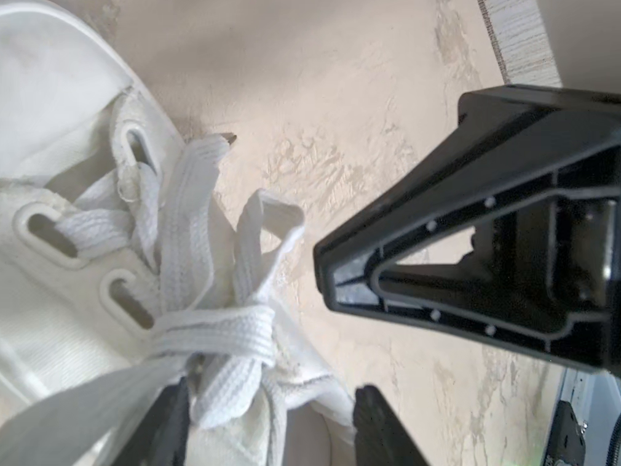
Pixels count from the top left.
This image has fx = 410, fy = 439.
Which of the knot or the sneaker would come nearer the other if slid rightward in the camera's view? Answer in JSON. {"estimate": "the sneaker"}
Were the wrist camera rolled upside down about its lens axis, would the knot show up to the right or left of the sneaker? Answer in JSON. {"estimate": "left"}
